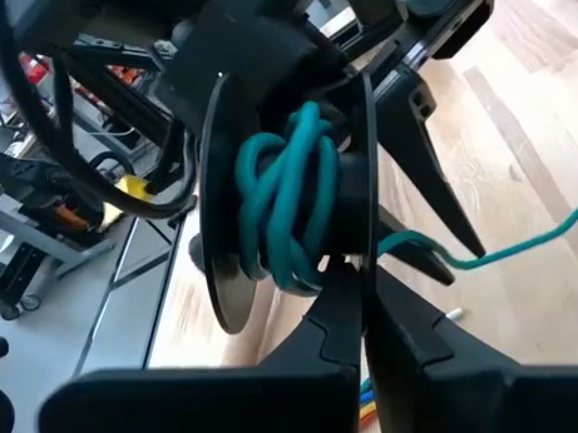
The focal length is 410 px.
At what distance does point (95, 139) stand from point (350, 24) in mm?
3539

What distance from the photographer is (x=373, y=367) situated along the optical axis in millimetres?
86

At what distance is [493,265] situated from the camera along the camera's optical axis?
25.2 cm

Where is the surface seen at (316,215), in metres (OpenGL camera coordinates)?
(0.008, 0.000, -0.109)

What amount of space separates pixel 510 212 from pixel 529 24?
0.702 ft

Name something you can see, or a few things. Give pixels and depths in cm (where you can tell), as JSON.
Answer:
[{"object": "black round spool", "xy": [220, 207], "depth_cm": 10.5}, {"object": "thin teal cord", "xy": [289, 180]}]

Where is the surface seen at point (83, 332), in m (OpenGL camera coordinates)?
(-1.187, -0.673, -2.436)

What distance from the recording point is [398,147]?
6.52 inches

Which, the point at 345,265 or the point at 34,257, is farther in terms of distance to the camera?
the point at 34,257

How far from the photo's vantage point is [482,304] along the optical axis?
0.796ft

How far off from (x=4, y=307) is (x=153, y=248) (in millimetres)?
1413

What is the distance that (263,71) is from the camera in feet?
0.48

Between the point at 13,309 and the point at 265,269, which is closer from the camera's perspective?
the point at 265,269

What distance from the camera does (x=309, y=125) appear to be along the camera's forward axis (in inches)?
4.38

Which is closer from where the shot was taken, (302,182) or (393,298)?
(393,298)

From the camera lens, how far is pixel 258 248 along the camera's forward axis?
11.4cm

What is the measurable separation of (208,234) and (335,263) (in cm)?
3.3

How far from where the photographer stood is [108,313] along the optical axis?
236.7 centimetres
